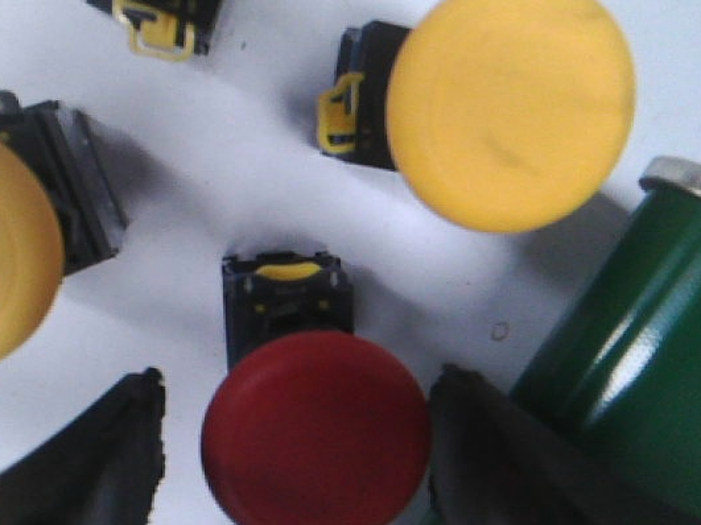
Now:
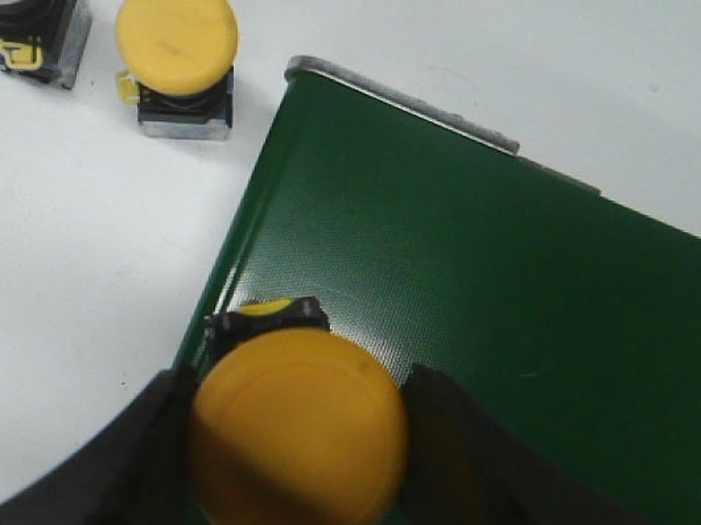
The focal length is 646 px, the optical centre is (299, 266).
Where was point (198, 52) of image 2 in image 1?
[553, 165]
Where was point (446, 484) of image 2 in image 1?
on the gripper
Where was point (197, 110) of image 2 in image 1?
hidden
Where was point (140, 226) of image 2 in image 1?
hidden
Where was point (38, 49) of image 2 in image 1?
[189, 26]
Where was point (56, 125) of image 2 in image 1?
[176, 112]
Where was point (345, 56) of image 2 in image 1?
[655, 57]
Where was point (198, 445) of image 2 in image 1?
moved
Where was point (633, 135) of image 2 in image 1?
out of view
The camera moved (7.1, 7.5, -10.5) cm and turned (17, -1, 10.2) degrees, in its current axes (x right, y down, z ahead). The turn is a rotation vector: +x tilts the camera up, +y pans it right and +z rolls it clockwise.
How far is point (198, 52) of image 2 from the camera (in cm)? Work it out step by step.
Same point in image 1: (553, 165)
Lens distortion: small
Without the rotation = (553, 165) rotated by (-17, 1, -10.2) degrees = (558, 313)
Disparity in x = 558 − 198 = 360 px
Pixels from centre = 558 − 299 = 259 px
Depth = (focal length × move right − pixels from centre × move ahead) ÷ disparity = (646 × 7.1 − 259 × (-10.5)) ÷ 360 = (4586.6 − (-2719.5)) ÷ 360 = 7306.1 ÷ 360 = 20.3 cm
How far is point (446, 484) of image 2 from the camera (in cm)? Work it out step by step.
Same point in image 1: it moves with the camera, so can't triangulate
Depth ≈ 10.1 cm
